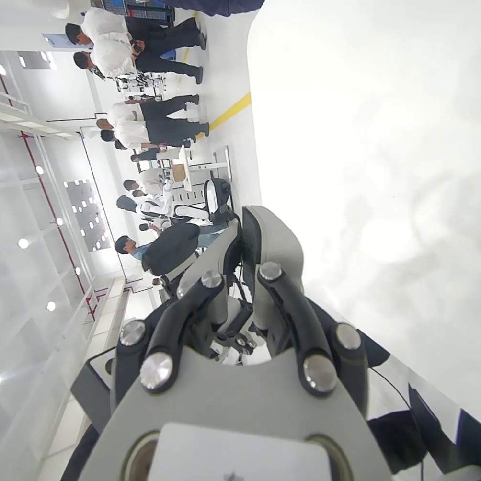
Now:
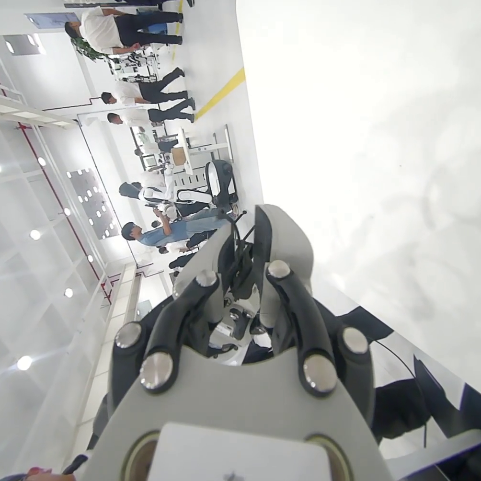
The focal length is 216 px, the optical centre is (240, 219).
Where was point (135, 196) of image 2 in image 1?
[132, 209]
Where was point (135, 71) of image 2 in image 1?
[142, 91]
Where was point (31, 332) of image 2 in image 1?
[6, 347]
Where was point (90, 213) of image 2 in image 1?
[83, 224]
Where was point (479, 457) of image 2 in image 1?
out of view
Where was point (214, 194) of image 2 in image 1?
[211, 211]
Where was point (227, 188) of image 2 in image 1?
[224, 206]
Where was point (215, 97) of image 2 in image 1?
[217, 119]
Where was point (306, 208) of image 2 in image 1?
[303, 227]
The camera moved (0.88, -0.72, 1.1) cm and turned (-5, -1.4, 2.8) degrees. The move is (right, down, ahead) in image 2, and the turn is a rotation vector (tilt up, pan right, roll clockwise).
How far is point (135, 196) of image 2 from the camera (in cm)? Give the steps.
Same point in image 1: (132, 209)
Lens distortion: small
Corrected for the turn = (132, 209) rotated by (5, 1.4, -2.8) degrees = (137, 195)
Shift in x = 137 - 135 = 2 px, too small to triangulate
Depth by eye ≈ 280.6 cm
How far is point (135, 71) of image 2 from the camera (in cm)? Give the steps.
Same point in image 1: (142, 91)
Lens distortion: small
Corrected for the turn = (142, 91) rotated by (5, 1.4, -2.8) degrees = (136, 71)
Shift in x = 136 - 135 = 1 px, too small to triangulate
Depth by eye ≈ 570.8 cm
